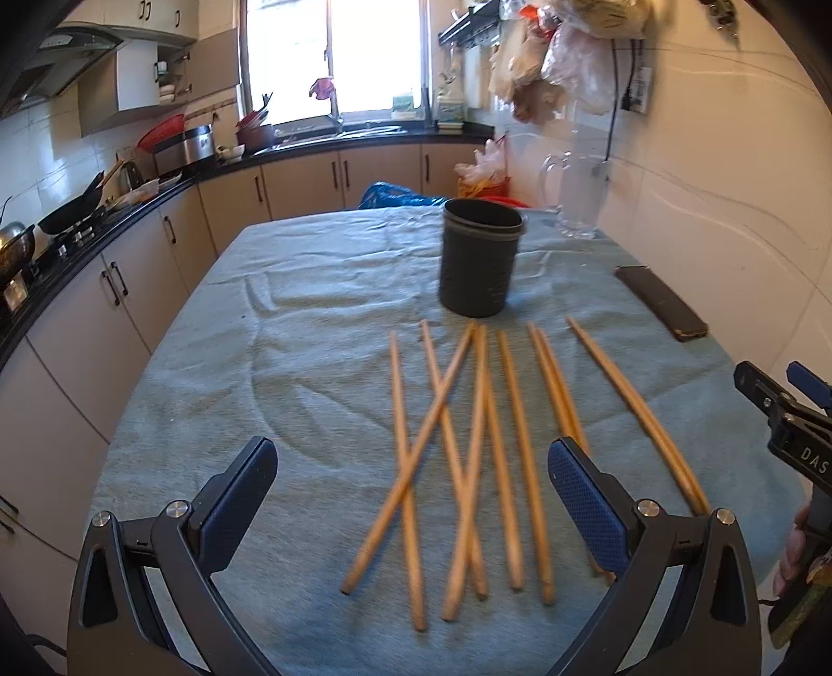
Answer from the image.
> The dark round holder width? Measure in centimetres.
6.9 centimeters.
